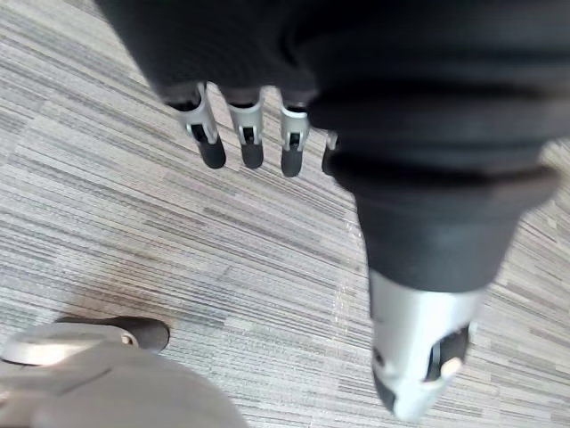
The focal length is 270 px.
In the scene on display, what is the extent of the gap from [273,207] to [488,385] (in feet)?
2.60

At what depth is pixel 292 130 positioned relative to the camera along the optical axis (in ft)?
0.47

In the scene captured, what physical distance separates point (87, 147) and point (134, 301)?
0.29 metres

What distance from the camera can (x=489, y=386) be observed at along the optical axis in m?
0.76

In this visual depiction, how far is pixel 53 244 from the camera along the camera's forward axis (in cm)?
45.7

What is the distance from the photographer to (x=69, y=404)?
0.17m

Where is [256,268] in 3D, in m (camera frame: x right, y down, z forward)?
(-0.075, 0.099, 0.570)

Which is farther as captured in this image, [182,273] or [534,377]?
[534,377]

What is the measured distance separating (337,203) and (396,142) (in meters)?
0.64

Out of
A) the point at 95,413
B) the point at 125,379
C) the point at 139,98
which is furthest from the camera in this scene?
the point at 139,98

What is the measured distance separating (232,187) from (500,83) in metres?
0.57

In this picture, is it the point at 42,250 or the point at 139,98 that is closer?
the point at 42,250

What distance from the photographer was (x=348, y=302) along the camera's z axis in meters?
0.64

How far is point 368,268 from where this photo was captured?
0.06m

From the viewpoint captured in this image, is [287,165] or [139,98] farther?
[139,98]

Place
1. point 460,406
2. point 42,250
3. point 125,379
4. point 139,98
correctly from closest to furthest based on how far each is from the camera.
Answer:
1. point 125,379
2. point 42,250
3. point 139,98
4. point 460,406

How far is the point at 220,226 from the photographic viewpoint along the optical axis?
557 mm

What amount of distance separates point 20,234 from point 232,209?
0.35m

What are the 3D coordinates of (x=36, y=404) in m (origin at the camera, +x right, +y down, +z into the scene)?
(-0.164, 0.118, 0.171)

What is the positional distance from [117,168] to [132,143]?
0.187ft

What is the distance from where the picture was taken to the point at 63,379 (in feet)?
0.65

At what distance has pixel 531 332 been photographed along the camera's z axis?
864mm

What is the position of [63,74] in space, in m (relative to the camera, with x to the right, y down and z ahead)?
(-0.423, -0.274, 0.499)
